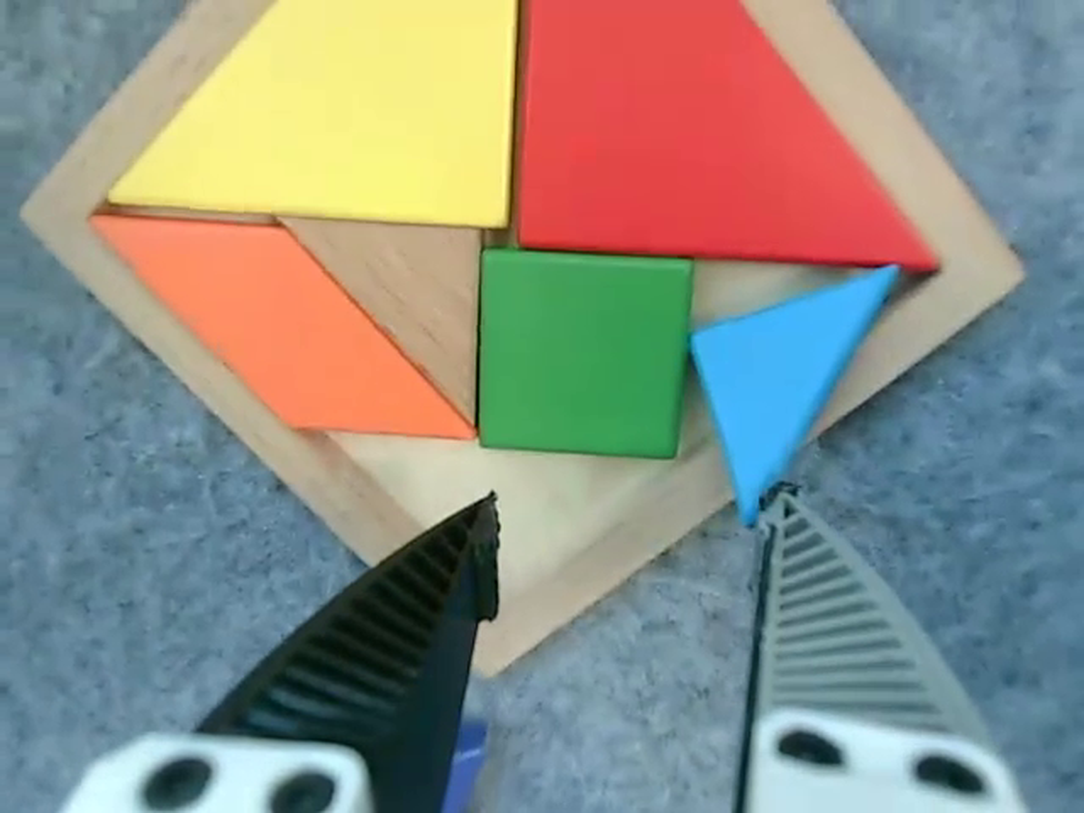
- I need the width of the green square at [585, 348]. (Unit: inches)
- 1.4 inches
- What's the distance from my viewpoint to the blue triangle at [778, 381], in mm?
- 125 millimeters
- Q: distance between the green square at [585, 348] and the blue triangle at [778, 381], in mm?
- 32 millimeters
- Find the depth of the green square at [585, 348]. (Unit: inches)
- 5.1 inches
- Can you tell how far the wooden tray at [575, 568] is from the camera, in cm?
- 14.5 centimeters
